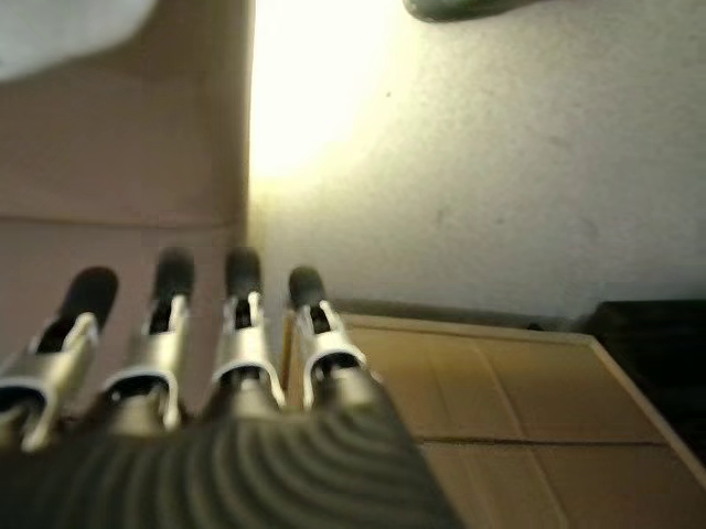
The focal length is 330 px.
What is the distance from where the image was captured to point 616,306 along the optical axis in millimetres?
399

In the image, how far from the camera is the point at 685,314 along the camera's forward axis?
0.383m

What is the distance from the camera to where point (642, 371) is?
1.151 ft

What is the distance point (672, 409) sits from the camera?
319 mm

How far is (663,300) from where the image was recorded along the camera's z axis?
0.385 m
